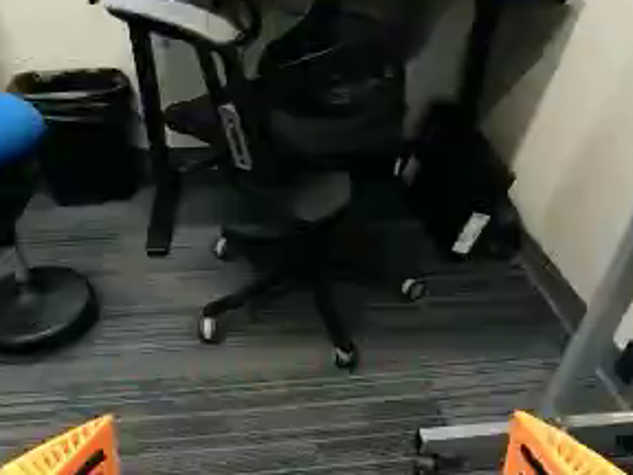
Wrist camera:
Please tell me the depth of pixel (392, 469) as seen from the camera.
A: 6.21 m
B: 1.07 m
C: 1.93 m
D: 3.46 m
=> B
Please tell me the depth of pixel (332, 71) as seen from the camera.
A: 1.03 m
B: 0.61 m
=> A
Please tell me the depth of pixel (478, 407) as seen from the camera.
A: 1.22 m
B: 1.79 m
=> A
